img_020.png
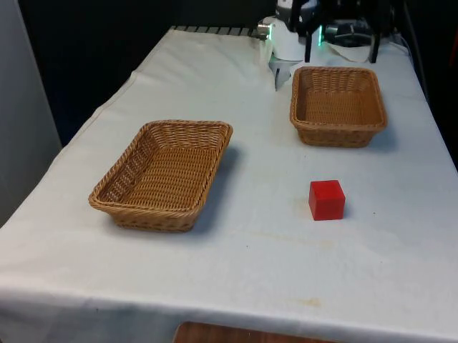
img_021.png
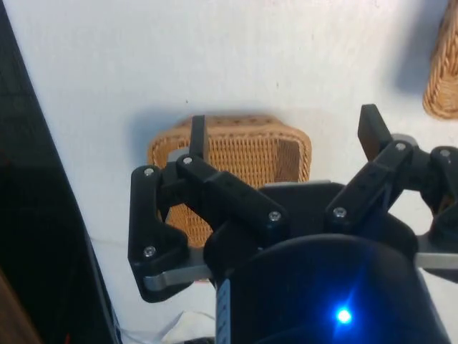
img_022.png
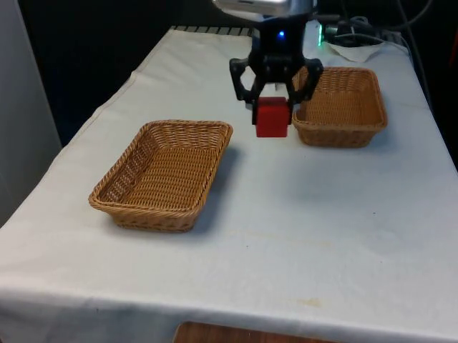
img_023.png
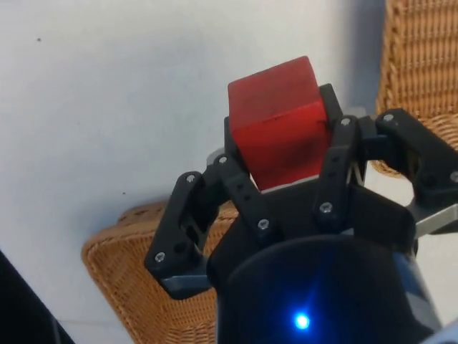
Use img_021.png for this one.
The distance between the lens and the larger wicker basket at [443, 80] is 45.7 cm.
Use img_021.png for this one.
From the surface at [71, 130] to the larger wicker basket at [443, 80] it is 44.5 cm.
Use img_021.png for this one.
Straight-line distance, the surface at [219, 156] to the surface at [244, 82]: 11.3 cm.
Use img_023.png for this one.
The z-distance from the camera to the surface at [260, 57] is 40.2 cm.
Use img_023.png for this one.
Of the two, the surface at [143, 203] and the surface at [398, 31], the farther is the surface at [143, 203].
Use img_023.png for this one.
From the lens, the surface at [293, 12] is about 37.8 cm away.
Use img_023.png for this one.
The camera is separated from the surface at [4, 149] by 45.3 cm.
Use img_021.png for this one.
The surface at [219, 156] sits 59.1 cm from the camera.
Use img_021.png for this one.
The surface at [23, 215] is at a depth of 150.3 cm.
